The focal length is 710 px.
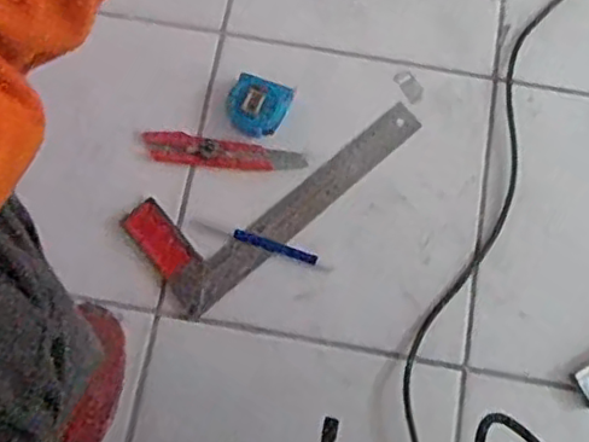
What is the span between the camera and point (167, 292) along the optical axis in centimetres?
70.8

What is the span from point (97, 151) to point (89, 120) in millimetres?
32

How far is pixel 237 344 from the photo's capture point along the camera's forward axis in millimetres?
703

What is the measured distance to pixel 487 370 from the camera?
0.700m

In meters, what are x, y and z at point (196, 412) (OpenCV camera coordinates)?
(-0.090, 0.173, 0.691)

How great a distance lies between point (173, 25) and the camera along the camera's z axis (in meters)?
0.741

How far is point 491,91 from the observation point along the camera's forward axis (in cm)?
73.8

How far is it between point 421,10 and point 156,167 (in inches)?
13.27

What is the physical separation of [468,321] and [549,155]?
188mm

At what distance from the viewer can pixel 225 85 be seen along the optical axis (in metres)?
0.748

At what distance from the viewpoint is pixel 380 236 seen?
717mm

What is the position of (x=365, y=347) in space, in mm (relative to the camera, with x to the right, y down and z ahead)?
(68, 117, 696)

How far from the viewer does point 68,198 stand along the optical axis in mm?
700

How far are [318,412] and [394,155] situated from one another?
259mm

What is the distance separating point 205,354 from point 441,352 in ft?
0.733

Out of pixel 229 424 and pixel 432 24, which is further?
pixel 432 24

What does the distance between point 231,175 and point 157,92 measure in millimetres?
117

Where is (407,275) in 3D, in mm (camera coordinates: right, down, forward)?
(111, 52, 711)

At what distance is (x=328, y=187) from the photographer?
0.725m
